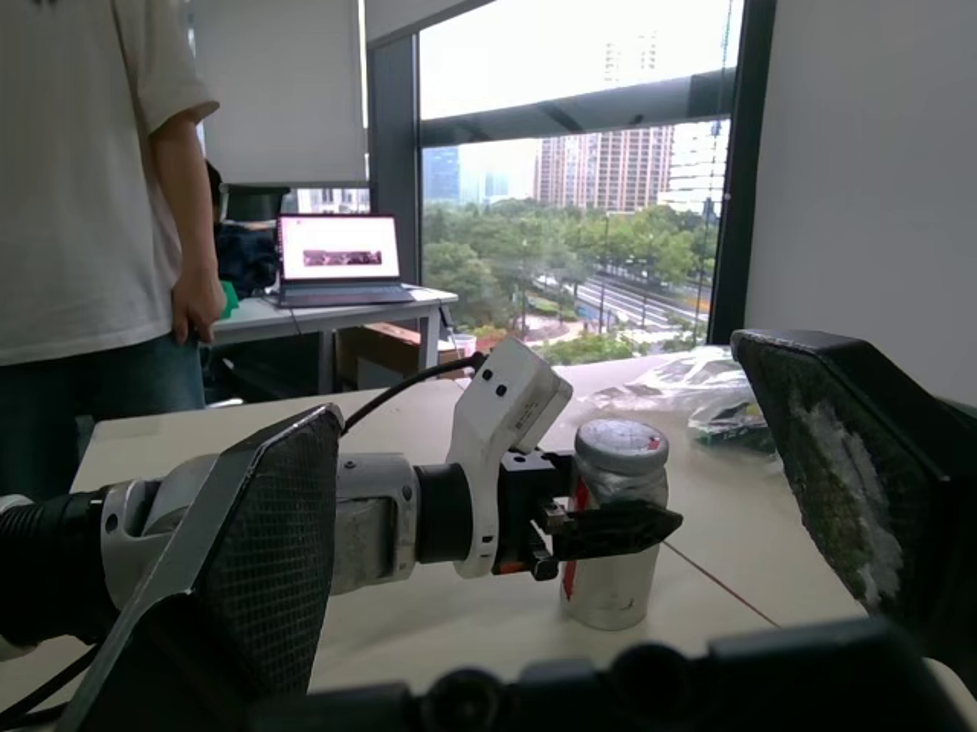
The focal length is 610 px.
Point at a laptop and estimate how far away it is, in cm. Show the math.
Location: (338, 258)
Opposite edges: (280, 261), (398, 258)
Apparent span = √((398 − 280)² + (261 − 258)²) = 118 px
True span ≈ 26.4 cm
Depth = focal length × true span / apparent span = 610 × 26.4 / 118 = 136.5 cm
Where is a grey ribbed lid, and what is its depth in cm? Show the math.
Location: (619, 446)
Opposite edges: (576, 447), (667, 447)
Apparent span = 667 − 576 = 91 px
True span ≈ 4.8 cm
Depth = focal length × true span / apparent span = 610 × 4.8 / 91 = 32.2 cm
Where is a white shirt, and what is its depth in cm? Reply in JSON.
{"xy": [96, 72], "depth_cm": 84.3}
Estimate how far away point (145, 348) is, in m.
0.924
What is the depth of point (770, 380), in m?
0.090
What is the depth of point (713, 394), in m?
0.650
